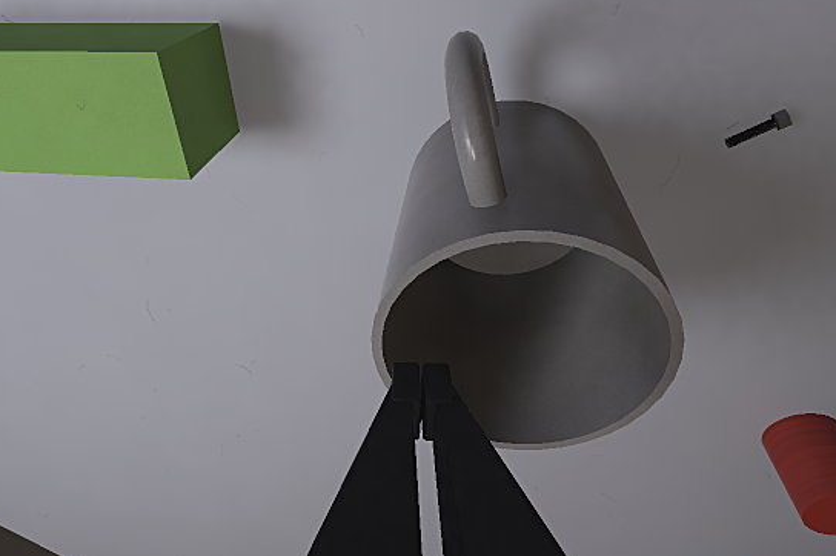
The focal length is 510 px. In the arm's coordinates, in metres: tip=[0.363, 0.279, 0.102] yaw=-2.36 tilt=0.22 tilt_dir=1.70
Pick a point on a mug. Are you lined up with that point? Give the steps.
Mug: at (524, 303)
Going straight down, the gripper lands at: (443, 186)
Gap right in the picture ≈ 0.040 m
Gap up in the picture ≈ -0.039 m
Picture right, in the arm's axes = (cos(yaw), sin(yaw)) = (cos(-2.36), sin(-2.36)) = (-0.710, -0.704)
Picture up, in the arm's axes = (-sin(yaw), cos(yaw)) = (0.704, -0.710)
Move = gap right × picture right + gap up × picture up = 0.040 × (-0.710, -0.704) + (-0.039) × (0.704, -0.710) = (-0.056, 0.000) m
Target = tip + move = (0.363, 0.279) + (-0.056, 0.000) = (0.307, 0.279) m
Distance to move = √((-0.056)² + 0.000²) = 0.056 m
Lined up (within 0.02 m)? 0.056 ≥ 0.02, so no
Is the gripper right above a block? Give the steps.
Block: at (65, 97)
Going straight down, the gripper lands at: (443, 186)
Gap right in the picture ≈ -0.127 m
Gap up in the picture ≈ 0.042 m
Picture right, in the arm's axes = (cos(yaw), sin(yaw)) = (cos(-2.36), sin(-2.36)) = (-0.710, -0.704)
Picture up, in the arm's axes = (-sin(yaw), cos(yaw)) = (0.704, -0.710)
Move = gap right × picture right + gap up × picture up = -0.127 × (-0.710, -0.704) + 0.042 × (0.704, -0.710) = (0.120, 0.060) m
Target = tip + move = (0.363, 0.279) + (0.120, 0.060) = (0.483, 0.339) m
Distance to move = √(0.120² + 0.060²) = 0.134 m
Lined up (within 0.02 m)? 0.134 ≥ 0.02, so no
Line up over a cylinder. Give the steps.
Cylinder: at (822, 473)
Going straight down, the gripper lands at: (443, 186)
Gap right in the picture ≈ 0.189 m
Gap up in the picture ≈ -0.115 m
Picture right, in the arm's axes = (cos(yaw), sin(yaw)) = (cos(-2.36), sin(-2.36)) = (-0.710, -0.704)
Picture up, in the arm's axes = (-sin(yaw), cos(yaw)) = (0.704, -0.710)
Move = gap right × picture right + gap up × picture up = 0.189 × (-0.710, -0.704) + (-0.115) × (0.704, -0.710) = (-0.215, -0.051) m
Target = tip + move = (0.363, 0.279) + (-0.215, -0.051) = (0.148, 0.228) m
Distance to move = √((-0.215)² + (-0.051)²) = 0.221 m
Lined up to begin with (within 0.02 m)? 0.221 ≥ 0.02, so no
